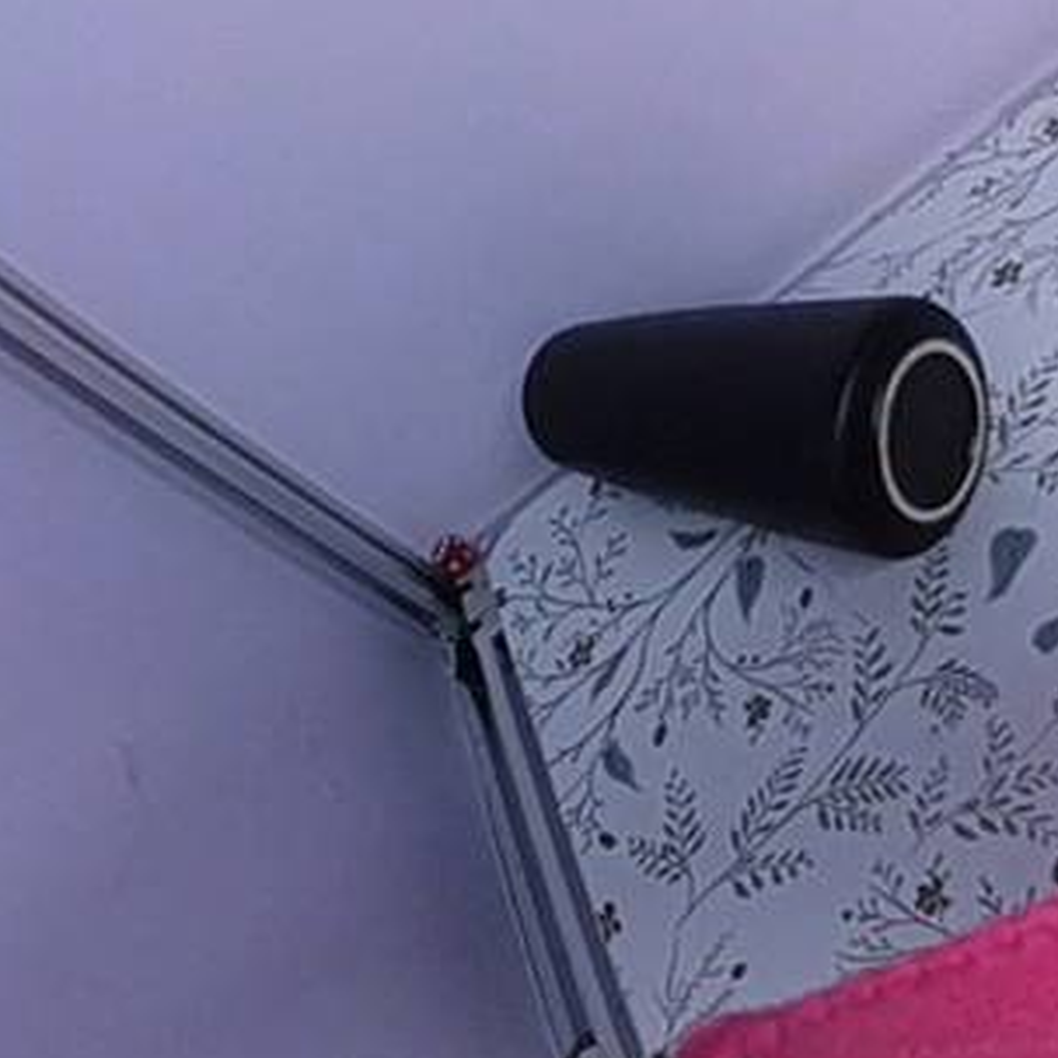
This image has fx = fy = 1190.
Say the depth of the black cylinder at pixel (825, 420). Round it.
41 cm
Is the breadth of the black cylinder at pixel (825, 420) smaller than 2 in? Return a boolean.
false
